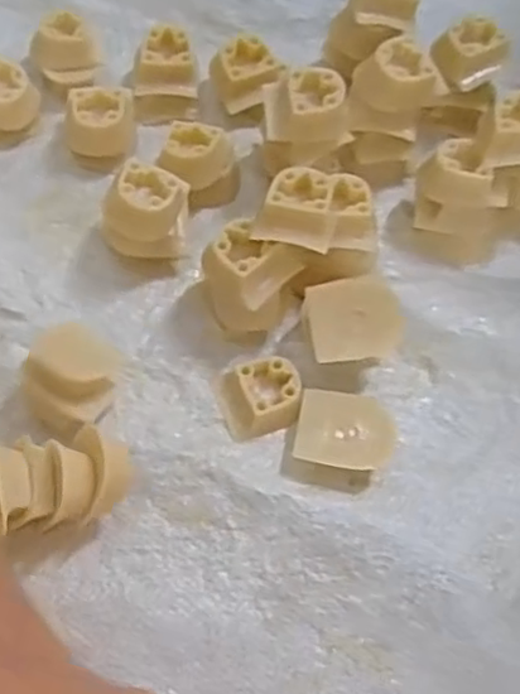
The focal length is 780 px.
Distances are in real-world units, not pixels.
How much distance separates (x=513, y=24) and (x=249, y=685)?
18.17 inches

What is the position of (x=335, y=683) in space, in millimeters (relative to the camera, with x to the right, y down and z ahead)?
(33, 154, 349)

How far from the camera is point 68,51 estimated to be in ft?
1.581

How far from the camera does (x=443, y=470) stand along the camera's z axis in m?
0.409

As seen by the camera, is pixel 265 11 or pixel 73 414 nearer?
pixel 73 414

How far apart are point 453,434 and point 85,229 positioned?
0.758ft

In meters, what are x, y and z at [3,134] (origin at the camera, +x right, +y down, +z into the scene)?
(-0.157, -0.127, 0.466)

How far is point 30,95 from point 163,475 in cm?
24.0

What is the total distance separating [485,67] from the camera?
50.2cm

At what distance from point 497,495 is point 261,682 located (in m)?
0.150

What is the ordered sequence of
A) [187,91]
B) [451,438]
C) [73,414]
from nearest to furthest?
1. [73,414]
2. [451,438]
3. [187,91]

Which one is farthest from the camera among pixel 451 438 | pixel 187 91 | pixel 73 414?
pixel 187 91

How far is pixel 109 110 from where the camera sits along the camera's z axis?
455 mm

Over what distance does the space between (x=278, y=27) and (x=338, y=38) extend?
5.8 centimetres

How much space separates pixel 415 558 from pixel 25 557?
0.611 feet

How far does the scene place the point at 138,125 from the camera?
490 mm

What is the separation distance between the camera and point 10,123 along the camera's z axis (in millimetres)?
456

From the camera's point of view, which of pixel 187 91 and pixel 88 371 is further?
pixel 187 91

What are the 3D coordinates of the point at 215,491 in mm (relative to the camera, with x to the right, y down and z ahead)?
(-23, 72, 378)

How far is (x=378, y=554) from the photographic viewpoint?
1.237ft

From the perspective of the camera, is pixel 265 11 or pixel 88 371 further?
pixel 265 11

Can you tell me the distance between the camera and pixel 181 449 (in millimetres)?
384

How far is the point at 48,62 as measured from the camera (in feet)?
1.574
